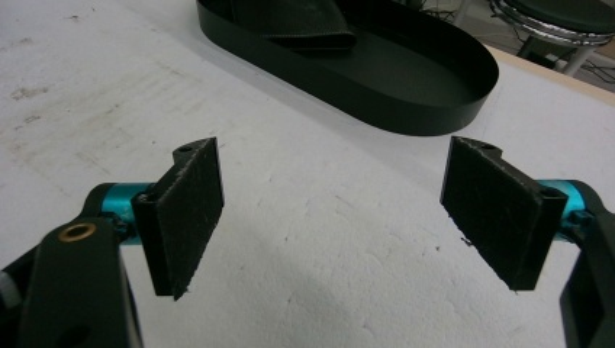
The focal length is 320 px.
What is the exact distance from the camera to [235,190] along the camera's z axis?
0.622 feet

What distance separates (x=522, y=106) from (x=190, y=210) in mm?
309

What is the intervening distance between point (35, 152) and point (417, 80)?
29.4 centimetres

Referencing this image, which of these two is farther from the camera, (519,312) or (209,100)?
(209,100)

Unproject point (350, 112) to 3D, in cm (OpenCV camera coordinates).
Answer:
(3.4, -4.7, 24.5)

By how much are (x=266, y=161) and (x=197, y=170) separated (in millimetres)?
113

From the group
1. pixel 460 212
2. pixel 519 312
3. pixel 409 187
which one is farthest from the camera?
pixel 409 187

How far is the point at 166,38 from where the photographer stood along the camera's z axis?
0.289m

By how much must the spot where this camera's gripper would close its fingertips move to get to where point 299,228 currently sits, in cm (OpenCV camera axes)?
(-1.3, 2.4, 6.6)

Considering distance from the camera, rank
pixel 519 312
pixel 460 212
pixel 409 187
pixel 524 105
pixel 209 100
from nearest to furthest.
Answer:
pixel 460 212, pixel 519 312, pixel 409 187, pixel 209 100, pixel 524 105

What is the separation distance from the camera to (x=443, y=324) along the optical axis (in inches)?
6.02

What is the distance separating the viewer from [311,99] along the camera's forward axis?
0.835ft

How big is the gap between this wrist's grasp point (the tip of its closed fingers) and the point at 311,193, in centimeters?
8.2

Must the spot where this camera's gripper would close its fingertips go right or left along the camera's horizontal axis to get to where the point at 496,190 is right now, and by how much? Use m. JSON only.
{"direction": "right", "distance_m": 0.045}

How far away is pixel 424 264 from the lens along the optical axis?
172 mm

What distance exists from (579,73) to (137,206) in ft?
7.594

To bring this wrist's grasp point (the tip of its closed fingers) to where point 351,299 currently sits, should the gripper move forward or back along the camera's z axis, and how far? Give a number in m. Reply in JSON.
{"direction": "forward", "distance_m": 0.044}

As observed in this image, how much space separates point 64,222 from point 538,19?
1037 mm

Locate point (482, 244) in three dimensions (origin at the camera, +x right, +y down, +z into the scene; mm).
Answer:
(53, 21, 95)

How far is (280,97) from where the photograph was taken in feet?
0.824

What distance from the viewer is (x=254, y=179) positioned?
0.197 m

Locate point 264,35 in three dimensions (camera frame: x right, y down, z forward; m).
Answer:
(-0.038, -0.124, 0.283)

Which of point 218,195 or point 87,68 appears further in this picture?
point 87,68

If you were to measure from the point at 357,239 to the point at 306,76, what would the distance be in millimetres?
137

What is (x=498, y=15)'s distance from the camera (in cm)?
87.1

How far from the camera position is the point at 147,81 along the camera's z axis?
246 millimetres

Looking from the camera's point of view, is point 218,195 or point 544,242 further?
point 218,195
